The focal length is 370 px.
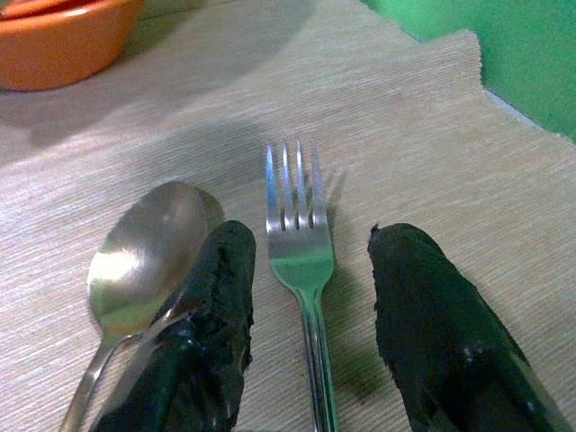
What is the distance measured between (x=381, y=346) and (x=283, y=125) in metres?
0.119

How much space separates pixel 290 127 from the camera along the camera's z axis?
18.0 centimetres

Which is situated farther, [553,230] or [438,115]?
[438,115]

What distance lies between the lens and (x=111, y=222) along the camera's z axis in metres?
0.147

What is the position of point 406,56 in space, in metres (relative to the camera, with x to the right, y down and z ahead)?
(0.065, -0.086, 0.200)

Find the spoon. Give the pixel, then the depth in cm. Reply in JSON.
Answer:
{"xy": [143, 262], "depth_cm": 13.1}

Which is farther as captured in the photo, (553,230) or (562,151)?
(562,151)

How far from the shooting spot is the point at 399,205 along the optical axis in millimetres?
152

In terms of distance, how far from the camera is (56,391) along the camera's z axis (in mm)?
110

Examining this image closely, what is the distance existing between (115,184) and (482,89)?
0.193m

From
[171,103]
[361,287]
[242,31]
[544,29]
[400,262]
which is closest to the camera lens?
[400,262]

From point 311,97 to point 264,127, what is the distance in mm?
33

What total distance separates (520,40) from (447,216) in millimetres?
91

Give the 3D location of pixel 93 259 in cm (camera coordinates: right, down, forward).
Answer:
(-7.3, 1.8, 13.6)

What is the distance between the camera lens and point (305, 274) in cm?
13.0

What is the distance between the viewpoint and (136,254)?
5.24 inches

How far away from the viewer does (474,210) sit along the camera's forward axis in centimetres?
15.1

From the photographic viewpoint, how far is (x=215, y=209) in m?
0.150

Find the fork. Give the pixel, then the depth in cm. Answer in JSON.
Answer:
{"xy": [301, 262], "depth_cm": 13.3}
